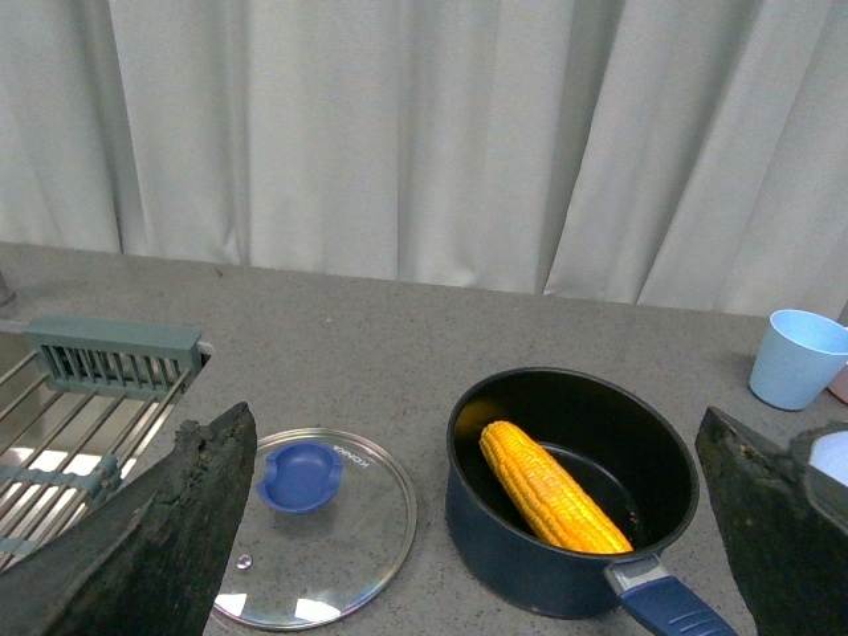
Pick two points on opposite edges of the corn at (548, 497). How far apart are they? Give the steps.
Physical size: about 4.3 cm
Endpoints: (525, 518), (571, 477)
Size in the image = sqrt((571 - 525)^2 + (518 - 477)^2) = 62 px
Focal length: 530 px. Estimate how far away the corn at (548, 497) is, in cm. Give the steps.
Distance = focal length * physical size / size in the image = 530 * 4.3 / 62 = 36.8 cm
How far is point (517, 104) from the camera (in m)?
0.57
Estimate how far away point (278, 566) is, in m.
0.36
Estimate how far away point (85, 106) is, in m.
0.63
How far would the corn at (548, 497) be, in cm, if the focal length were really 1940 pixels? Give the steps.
Distance = focal length * physical size / size in the image = 1940 * 4.3 / 62 = 134.5 cm
